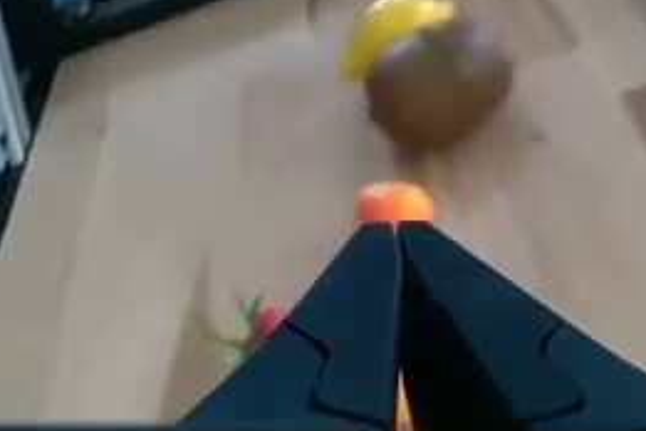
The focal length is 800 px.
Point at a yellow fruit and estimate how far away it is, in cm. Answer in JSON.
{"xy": [404, 11], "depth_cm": 38.3}
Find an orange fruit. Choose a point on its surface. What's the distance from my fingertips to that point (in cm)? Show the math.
Where the fingertips would meet: pixel (408, 249), depth ~ 10.9 cm
Orange fruit: pixel (394, 201), depth ~ 30.7 cm
Forward = object depth - fingertip depth = 30.7 - 10.9 = 19.8 cm
Right of the fingertips ~ 1.4 cm
Down from the fingertips ~ 1.6 cm
Distance = sqrt(forward**2 + right**2 + down**2) = sqrt(19.8**2 + 1.4**2 + 1.6**2) = 19.9 cm
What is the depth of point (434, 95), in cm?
33.8
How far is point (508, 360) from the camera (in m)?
0.066
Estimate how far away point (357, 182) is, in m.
0.363
